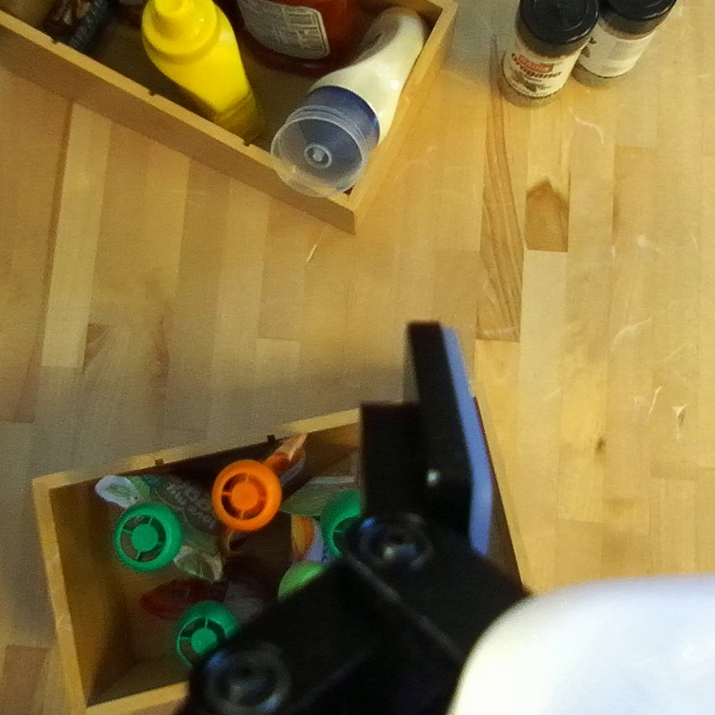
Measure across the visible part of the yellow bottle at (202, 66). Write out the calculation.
Physical size ≈ 3.9 cm
Opposite edges: (180, 86), (235, 39)
Size in pixels = √((235 - 180)² + (86 - 39)²) = 72 px
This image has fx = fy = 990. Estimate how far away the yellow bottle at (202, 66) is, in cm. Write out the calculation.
Depth = focal length · physical size / size in pixels = 990 · 3.9 / 72 = 53.6 cm
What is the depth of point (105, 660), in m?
0.543
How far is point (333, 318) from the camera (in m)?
0.641
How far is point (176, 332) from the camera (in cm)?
64.5
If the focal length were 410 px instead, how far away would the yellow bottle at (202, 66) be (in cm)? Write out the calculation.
Depth = focal length · physical size / size in pixels = 410 · 3.9 / 72 = 22.2 cm
